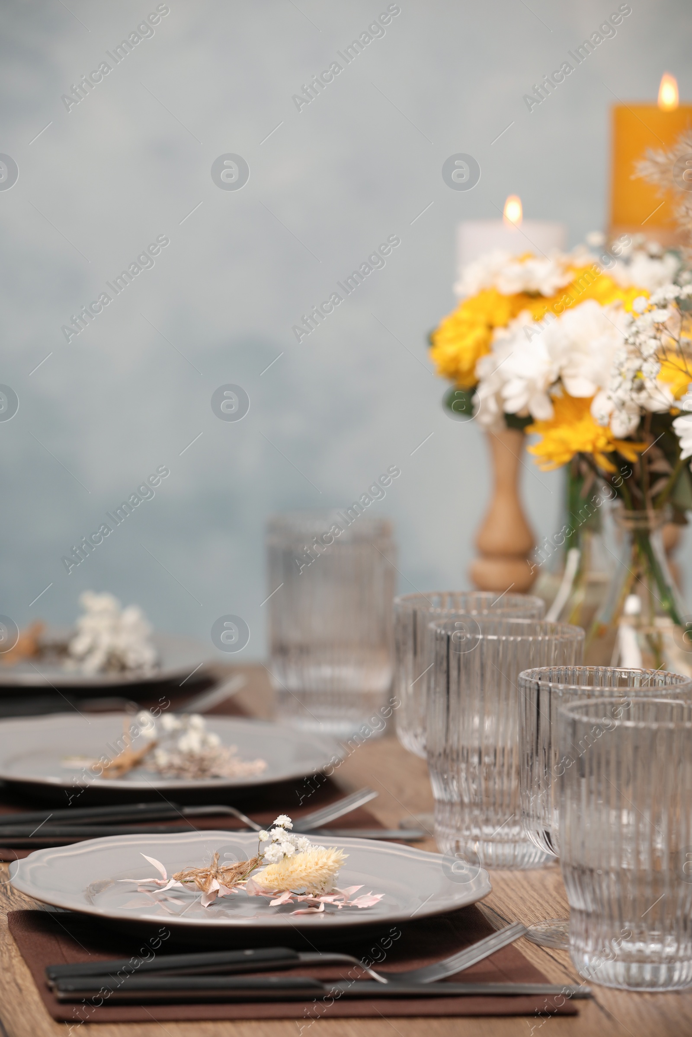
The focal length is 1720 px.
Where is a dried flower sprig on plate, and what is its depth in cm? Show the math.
Location: (272, 879)
Opposite edges: (120, 880), (382, 893)
Size in the image = √((382 − 120)² + (893 − 880)²) = 262 px
Actual size ≈ 12.8 cm
Distance = focal length × actual size ÷ size in the image = 1720 × 12.8 ÷ 262 = 84.0 cm
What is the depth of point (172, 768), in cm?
112.9
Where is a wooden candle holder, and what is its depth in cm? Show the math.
Location: (504, 522)
Opposite edges: (502, 592), (506, 428)
Size in the image = √((506 − 502)² + (592 − 428)²) = 164 px
Actual size ≈ 14.2 cm
Distance = focal length × actual size ÷ size in the image = 1720 × 14.2 ÷ 164 = 148.9 cm
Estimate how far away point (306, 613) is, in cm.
134.4
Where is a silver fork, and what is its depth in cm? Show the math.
Location: (439, 965)
Opposite edges: (302, 962), (524, 932)
Size in the image = √((524 − 302)² + (962 − 932)²) = 224 px
Actual size ≈ 10.5 cm
Distance = focal length × actual size ÷ size in the image = 1720 × 10.5 ÷ 224 = 80.6 cm
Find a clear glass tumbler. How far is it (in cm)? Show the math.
Location: (485, 732)
Opposite edges: (472, 863), (497, 618)
Size in the image = √((497 − 472)² + (863 − 618)²) = 246 px
Actual size ≈ 13.5 cm
Distance = focal length × actual size ÷ size in the image = 1720 × 13.5 ÷ 246 = 94.4 cm
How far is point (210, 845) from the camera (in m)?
0.918
